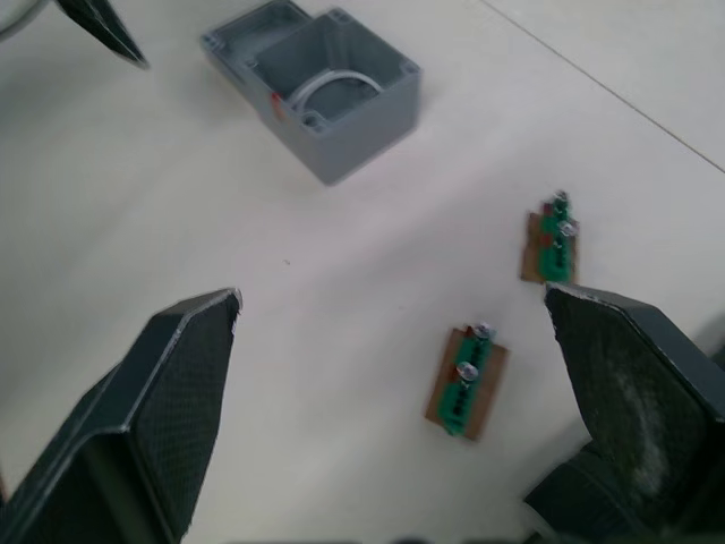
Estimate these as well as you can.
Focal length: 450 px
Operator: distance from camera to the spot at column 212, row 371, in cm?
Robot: 8.4 cm
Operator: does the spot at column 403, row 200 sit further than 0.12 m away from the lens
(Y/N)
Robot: Y
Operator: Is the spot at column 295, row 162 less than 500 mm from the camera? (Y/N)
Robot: Y
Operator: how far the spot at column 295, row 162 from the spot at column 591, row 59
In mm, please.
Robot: 192 mm
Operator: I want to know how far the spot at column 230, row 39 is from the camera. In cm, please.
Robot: 29.7 cm
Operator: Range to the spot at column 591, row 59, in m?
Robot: 0.269 m
